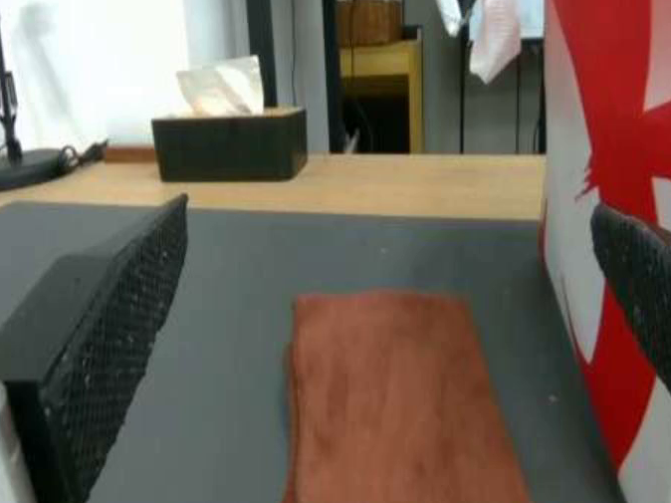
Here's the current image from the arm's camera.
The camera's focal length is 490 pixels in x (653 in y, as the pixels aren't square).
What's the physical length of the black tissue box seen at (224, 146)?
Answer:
242 millimetres
